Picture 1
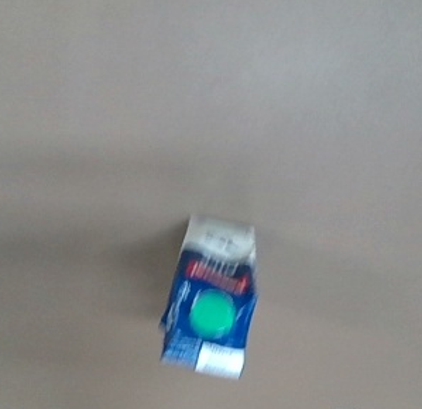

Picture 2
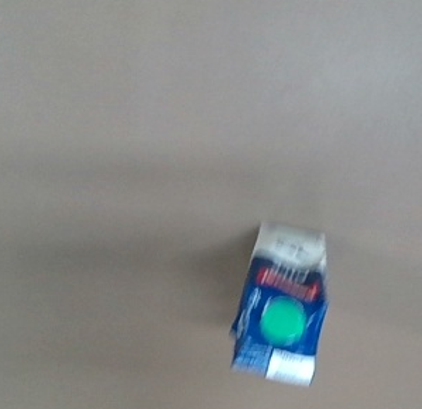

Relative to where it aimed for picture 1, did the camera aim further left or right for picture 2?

Left

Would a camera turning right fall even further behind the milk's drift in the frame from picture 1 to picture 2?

No

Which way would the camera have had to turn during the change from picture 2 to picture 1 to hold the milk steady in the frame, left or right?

Left

